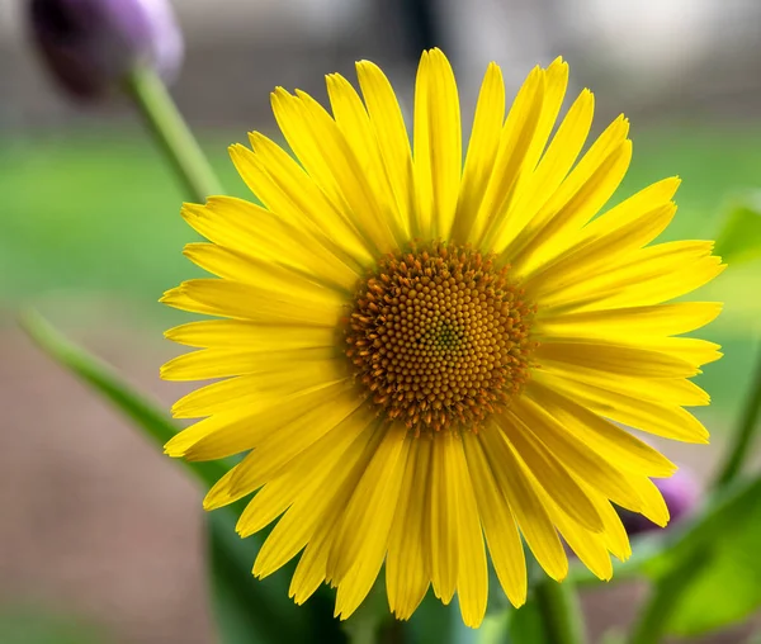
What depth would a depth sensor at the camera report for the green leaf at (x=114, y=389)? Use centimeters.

about 19.4 cm

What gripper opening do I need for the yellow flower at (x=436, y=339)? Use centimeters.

about 6.5 cm

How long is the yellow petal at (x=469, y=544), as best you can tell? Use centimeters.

about 2.2 cm

